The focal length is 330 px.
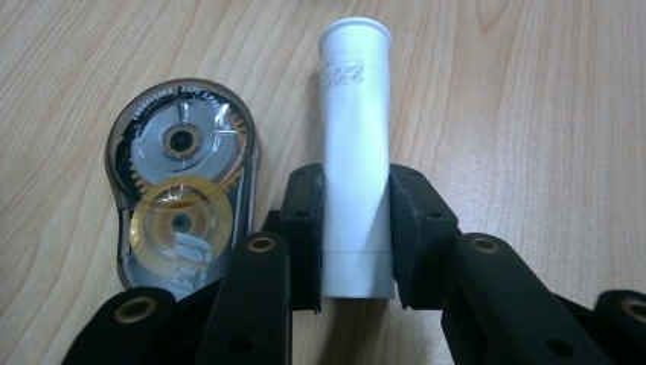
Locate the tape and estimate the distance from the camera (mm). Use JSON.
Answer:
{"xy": [183, 198], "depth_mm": 100}

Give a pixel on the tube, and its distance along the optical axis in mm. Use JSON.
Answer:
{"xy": [354, 152], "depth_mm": 89}

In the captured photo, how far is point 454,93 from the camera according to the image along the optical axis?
0.130 meters

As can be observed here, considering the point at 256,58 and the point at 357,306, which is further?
the point at 256,58

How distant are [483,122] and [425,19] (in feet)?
0.181

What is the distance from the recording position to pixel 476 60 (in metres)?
0.136

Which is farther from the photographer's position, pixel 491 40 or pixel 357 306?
pixel 491 40

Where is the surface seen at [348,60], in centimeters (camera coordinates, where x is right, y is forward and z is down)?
(0.7, 9.4, -3.5)

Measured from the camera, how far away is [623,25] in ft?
0.468

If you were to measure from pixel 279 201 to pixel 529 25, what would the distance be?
0.132 metres

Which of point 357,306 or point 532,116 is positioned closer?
point 357,306

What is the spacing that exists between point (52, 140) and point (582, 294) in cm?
19.2

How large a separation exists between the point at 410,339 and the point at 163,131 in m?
0.102

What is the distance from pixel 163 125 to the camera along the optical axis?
0.109 meters

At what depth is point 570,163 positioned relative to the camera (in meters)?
0.119

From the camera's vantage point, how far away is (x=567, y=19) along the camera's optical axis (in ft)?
0.473

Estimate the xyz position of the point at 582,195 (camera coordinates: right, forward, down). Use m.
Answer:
(0.091, 0.115, 0.004)

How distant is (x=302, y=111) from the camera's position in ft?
0.418

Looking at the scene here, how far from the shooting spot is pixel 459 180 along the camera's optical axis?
4.61 inches
